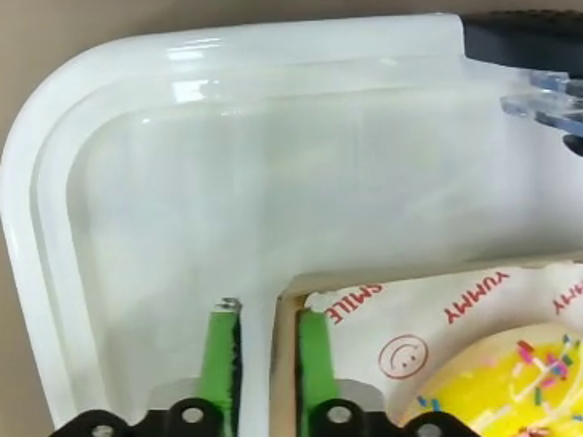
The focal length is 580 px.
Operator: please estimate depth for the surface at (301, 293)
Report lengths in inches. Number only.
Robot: 6.7
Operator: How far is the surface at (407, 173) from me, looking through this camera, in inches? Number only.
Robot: 6.7
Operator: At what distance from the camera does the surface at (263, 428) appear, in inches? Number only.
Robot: 7.9
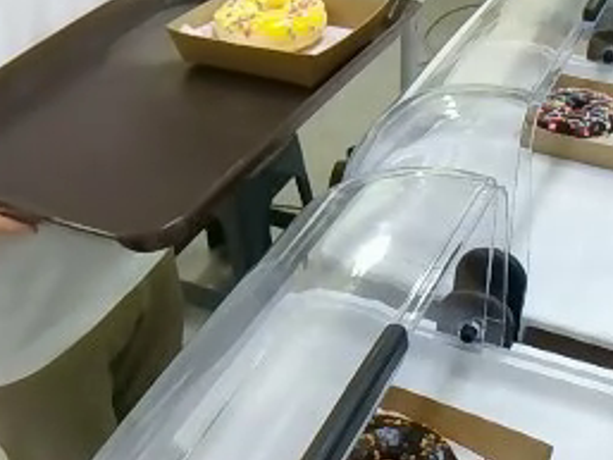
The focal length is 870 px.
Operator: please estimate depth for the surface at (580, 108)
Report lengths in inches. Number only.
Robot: 33.5
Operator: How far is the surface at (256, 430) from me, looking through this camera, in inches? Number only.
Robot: 22.3
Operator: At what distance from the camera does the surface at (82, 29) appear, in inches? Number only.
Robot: 25.8
